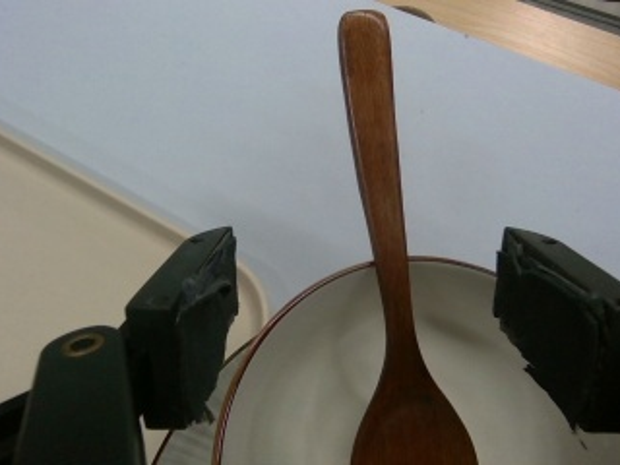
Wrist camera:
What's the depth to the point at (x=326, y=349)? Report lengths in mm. 144
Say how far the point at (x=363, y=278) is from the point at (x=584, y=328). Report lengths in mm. 71
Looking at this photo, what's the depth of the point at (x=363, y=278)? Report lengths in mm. 134
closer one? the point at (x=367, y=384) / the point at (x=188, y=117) point at (x=367, y=384)
